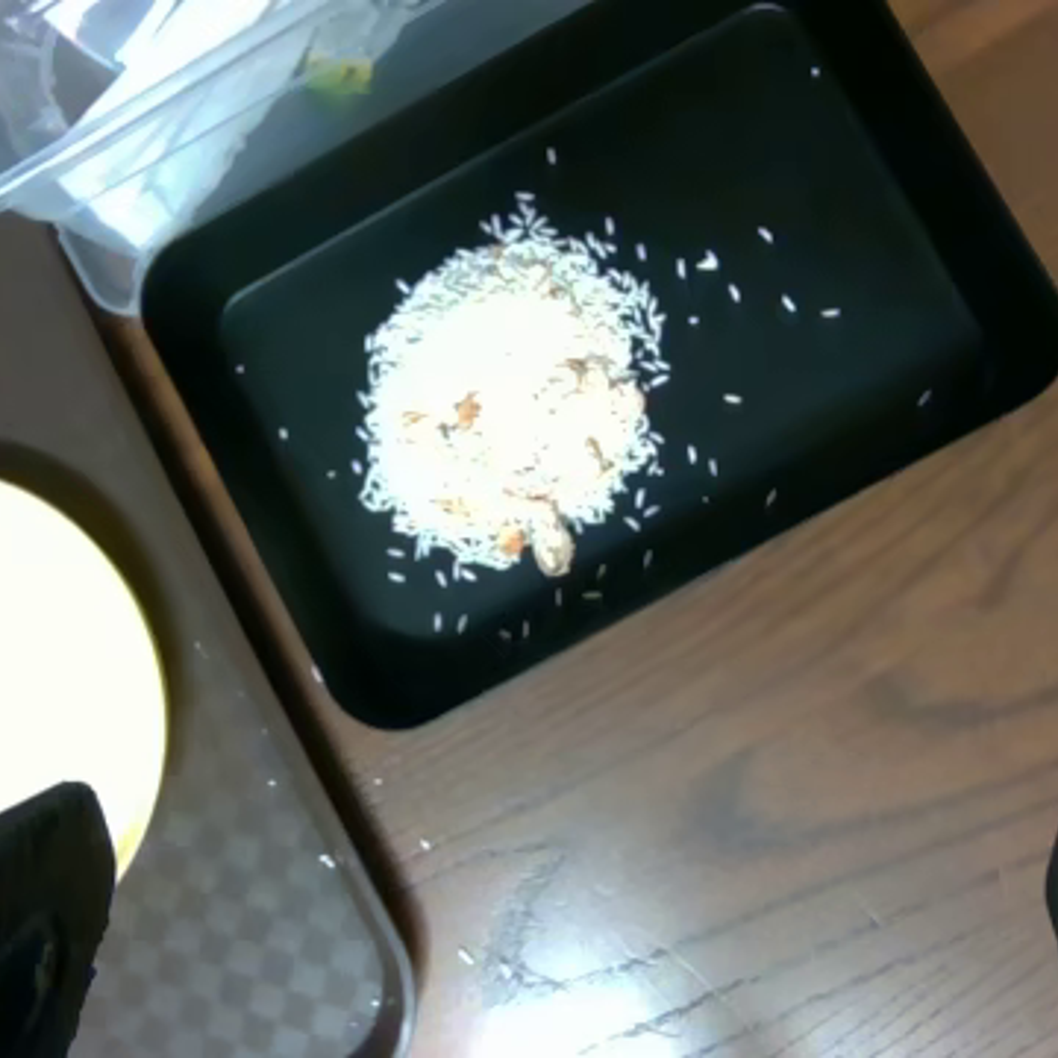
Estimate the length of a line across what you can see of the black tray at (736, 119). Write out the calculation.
Actual span: about 27.8 cm
Opposite edges: (239, 506), (952, 126)
Span in pixels = sqrt((952 - 239)^2 + (506 - 126)^2) = 808 px
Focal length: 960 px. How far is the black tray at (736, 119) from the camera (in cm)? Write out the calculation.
Depth = focal length * actual span / span in pixels = 960 * 27.8 / 808 = 33.0 cm
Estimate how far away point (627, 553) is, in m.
0.345
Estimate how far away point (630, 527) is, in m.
0.346
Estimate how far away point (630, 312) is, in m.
0.350
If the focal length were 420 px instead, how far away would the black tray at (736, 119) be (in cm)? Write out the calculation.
Depth = focal length * actual span / span in pixels = 420 * 27.8 / 808 = 14.5 cm
